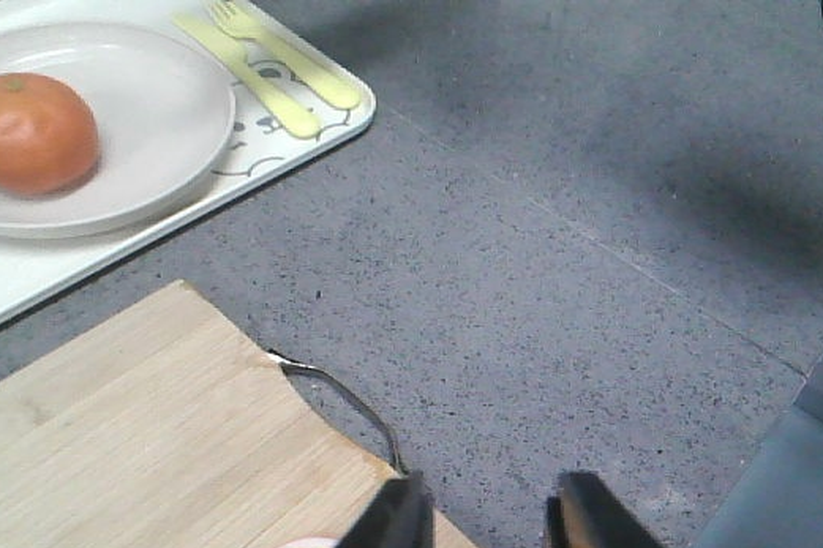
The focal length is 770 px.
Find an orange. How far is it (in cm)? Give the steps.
Location: (40, 133)
Endpoints: (41, 75), (41, 195)
Span in pixels = 195 - 75 = 120 px
Actual span ~ 6.7 cm
Distance = focal length * actual span / span in pixels = 770 * 6.7 / 120 = 43.0 cm
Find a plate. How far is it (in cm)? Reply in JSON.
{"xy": [160, 98], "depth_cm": 53.0}
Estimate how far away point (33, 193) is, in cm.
44.7
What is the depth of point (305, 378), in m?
0.41
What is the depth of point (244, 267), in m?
0.46
